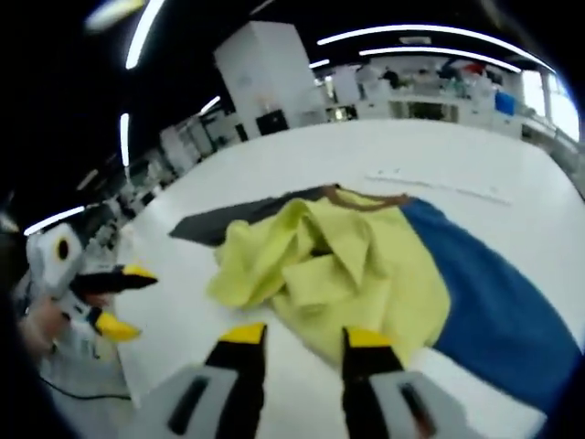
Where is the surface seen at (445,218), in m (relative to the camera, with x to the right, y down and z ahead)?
(0.194, -0.024, 0.204)

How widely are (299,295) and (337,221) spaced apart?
82 mm

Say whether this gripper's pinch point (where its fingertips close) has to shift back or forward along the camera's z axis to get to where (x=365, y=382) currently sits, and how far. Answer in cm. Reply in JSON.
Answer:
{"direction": "back", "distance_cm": 7.3}

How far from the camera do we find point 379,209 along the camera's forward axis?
250 millimetres

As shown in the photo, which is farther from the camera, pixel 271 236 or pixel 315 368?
pixel 271 236

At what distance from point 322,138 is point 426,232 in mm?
611

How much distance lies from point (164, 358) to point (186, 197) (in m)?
0.72

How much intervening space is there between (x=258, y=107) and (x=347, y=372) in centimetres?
309.6

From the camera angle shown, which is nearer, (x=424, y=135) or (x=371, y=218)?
(x=371, y=218)

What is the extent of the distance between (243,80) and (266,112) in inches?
28.70

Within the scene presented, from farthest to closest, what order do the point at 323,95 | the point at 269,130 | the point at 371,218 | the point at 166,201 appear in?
the point at 269,130
the point at 323,95
the point at 166,201
the point at 371,218

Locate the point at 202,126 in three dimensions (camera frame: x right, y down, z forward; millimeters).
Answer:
(-3073, -3407, 4683)

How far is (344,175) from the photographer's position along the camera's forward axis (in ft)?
1.25

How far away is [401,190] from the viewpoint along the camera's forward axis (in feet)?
0.93

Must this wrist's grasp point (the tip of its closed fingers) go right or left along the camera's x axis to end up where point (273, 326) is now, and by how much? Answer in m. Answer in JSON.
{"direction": "left", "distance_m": 0.040}

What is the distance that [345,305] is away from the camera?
157 mm

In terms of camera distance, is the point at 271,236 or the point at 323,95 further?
the point at 323,95

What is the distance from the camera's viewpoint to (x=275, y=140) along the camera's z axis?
0.95 metres

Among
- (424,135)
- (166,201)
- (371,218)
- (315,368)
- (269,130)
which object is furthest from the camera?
(269,130)

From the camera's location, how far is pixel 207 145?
4.96m

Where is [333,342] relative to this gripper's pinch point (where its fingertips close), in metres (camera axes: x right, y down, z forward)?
(0.015, 0.032, 0.011)

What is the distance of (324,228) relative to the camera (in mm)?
189

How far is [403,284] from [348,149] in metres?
0.45

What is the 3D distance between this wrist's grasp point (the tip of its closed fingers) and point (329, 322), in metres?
0.03

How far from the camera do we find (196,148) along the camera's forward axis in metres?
4.81

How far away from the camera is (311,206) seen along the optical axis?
0.20 meters

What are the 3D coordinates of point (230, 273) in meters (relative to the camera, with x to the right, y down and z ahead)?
(-0.076, 0.041, 0.195)
